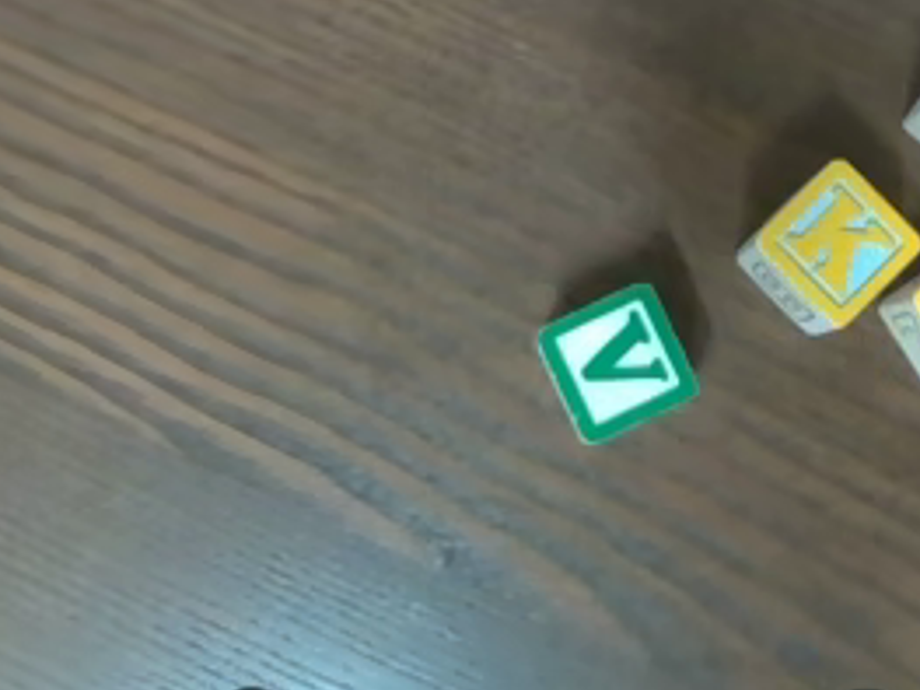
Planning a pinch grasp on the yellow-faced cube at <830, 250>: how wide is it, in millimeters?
34 mm
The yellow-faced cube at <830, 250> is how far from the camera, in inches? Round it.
11 in
